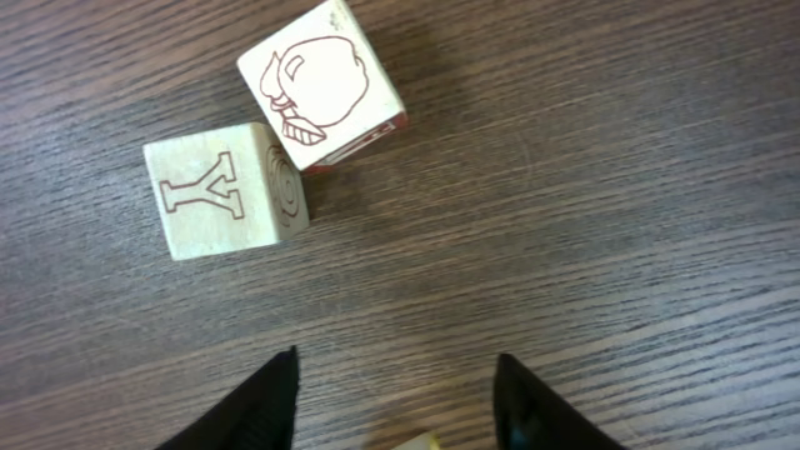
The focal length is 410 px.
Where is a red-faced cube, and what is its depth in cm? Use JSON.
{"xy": [313, 70], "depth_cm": 9.3}
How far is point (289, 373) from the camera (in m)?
0.087
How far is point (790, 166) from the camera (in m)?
0.120
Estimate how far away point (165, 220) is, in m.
0.100
